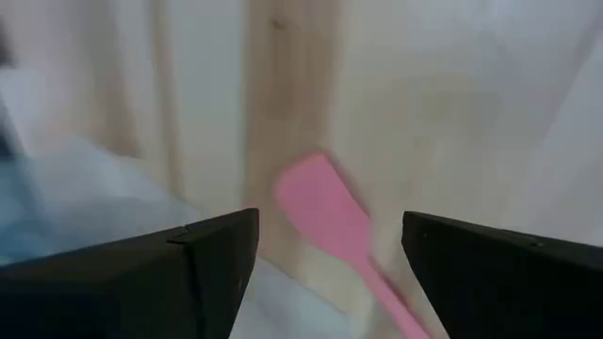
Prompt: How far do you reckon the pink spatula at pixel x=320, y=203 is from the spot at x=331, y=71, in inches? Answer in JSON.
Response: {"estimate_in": 2.6}

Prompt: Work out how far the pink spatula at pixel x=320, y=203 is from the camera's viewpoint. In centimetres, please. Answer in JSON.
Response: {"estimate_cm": 15.8}

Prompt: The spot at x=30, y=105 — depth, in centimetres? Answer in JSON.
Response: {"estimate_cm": 15.9}

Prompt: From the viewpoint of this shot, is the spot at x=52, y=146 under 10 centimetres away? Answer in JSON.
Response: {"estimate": false}

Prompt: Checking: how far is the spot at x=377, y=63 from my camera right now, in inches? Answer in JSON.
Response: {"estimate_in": 4.8}

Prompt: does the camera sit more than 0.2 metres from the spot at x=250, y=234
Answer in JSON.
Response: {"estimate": false}

